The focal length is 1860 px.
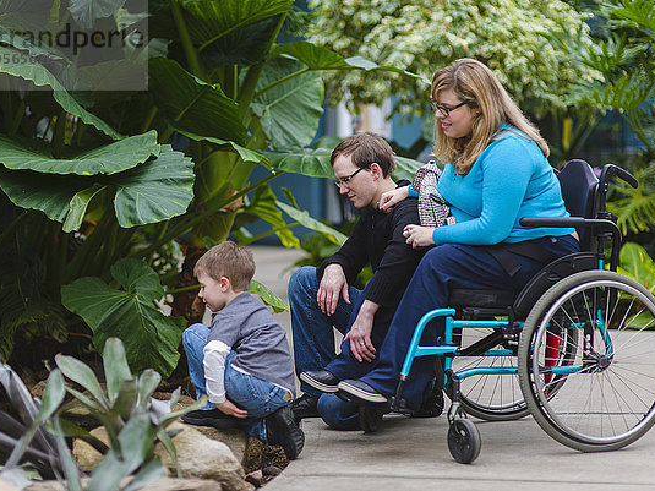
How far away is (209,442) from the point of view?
5.24m

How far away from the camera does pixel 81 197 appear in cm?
660

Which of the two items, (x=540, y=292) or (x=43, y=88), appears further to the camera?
(x=43, y=88)

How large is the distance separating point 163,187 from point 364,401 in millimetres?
1431

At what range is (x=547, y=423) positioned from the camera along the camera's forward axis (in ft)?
18.4

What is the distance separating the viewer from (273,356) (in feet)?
19.7

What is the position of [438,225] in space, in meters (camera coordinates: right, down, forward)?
(0.37, -0.07, 6.21)

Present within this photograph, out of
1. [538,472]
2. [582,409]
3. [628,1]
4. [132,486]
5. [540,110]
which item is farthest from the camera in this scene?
[540,110]

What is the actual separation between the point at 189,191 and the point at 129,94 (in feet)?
4.61

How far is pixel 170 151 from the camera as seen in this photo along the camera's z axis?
7188mm

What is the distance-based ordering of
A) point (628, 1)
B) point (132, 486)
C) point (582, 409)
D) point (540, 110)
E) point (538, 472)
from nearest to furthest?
point (132, 486)
point (538, 472)
point (582, 409)
point (628, 1)
point (540, 110)

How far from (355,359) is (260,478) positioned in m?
0.57

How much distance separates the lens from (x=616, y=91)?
38.9 feet

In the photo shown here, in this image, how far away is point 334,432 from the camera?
6.62 metres

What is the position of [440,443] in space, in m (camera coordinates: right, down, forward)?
(0.37, 0.66, 6.20)

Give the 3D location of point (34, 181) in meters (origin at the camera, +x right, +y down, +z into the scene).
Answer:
(-1.08, -0.23, 6.88)

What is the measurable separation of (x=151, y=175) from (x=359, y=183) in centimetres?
88

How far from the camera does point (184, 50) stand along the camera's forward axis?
895cm

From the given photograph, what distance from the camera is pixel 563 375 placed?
6737mm

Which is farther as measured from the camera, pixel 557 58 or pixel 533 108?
pixel 533 108

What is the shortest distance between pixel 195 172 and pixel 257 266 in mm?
10118

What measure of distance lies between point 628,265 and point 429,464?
21.1 ft

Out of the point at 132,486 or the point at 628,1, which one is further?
the point at 628,1
